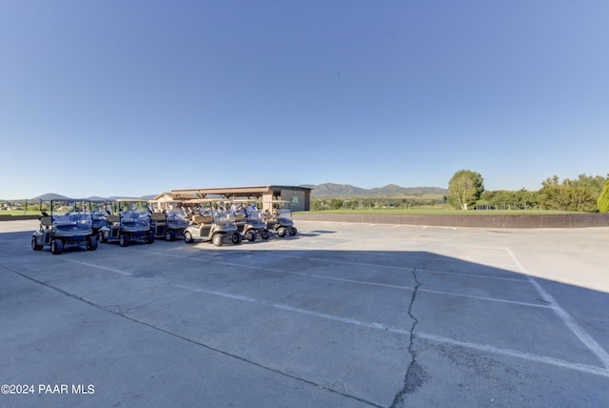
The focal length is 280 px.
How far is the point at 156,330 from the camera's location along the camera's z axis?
140 inches

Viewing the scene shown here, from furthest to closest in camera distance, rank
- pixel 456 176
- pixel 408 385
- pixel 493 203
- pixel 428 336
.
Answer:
pixel 456 176, pixel 493 203, pixel 428 336, pixel 408 385

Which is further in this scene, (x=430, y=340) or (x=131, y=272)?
(x=131, y=272)

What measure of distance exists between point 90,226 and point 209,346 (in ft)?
32.9

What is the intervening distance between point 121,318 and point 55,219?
8462 millimetres

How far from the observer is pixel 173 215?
43.5 feet

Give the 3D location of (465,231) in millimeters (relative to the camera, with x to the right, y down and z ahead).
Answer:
(9956, 1674, 17453)

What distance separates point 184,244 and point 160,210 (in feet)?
12.6

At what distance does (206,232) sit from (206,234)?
120 mm

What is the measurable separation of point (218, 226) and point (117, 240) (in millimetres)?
4519

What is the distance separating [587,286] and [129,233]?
13.6 metres

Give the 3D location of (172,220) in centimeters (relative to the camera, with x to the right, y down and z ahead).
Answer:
(-601, 76, 1289)

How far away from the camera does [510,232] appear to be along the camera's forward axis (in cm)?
1692

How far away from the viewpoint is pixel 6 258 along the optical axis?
870cm

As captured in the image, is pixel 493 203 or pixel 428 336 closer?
pixel 428 336

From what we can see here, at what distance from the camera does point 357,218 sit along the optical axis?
959 inches

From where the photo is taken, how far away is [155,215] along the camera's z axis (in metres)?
12.9

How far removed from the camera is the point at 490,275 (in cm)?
654

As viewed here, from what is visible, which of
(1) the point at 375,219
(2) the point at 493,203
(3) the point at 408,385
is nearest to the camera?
(3) the point at 408,385

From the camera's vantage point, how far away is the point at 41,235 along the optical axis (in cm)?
977

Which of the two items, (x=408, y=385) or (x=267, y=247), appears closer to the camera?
(x=408, y=385)

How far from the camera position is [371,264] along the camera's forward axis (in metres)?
7.74

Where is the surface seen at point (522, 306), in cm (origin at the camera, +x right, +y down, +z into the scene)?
(350, 164, 453)
